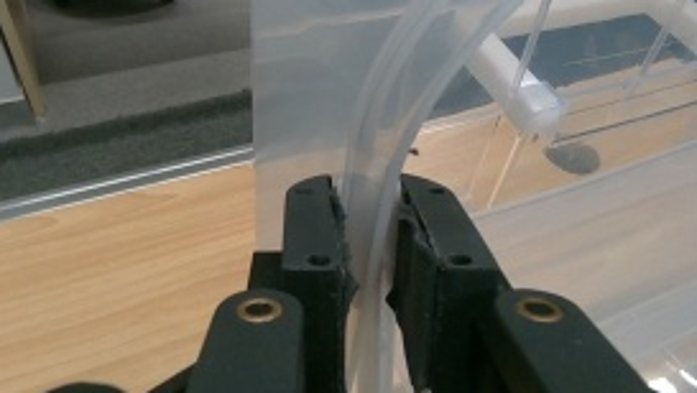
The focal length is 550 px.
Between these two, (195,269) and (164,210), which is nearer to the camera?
(195,269)

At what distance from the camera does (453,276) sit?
7.9 cm

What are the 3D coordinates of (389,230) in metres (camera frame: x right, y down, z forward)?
(0.007, 0.006, 0.100)

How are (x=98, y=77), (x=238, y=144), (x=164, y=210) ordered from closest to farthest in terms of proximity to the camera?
1. (x=164, y=210)
2. (x=238, y=144)
3. (x=98, y=77)

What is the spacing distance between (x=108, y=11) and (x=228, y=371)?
6.142ft

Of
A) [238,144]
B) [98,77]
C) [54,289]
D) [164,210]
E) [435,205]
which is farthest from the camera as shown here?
[98,77]

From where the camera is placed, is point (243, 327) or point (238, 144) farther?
point (238, 144)

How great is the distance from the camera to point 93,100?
4.495ft

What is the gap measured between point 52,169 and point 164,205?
97.7 centimetres

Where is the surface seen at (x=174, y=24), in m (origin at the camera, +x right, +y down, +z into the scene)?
(-0.537, -0.532, 1.658)

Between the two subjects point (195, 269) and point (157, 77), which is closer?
point (195, 269)

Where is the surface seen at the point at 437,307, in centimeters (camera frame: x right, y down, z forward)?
(1.2, 1.6, 8.0)

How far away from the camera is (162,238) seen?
379 mm

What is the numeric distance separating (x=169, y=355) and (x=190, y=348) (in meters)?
0.012

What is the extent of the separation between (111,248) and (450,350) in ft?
1.102

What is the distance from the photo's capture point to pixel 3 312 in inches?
12.73

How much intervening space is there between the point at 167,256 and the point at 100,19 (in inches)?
60.47

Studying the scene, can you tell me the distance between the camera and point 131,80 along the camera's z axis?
144.3 centimetres

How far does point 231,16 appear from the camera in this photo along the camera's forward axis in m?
1.726

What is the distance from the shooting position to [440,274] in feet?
0.259

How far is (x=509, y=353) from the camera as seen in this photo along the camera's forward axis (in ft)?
0.226

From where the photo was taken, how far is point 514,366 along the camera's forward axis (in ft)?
0.221

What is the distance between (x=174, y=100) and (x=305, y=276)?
1.422 metres
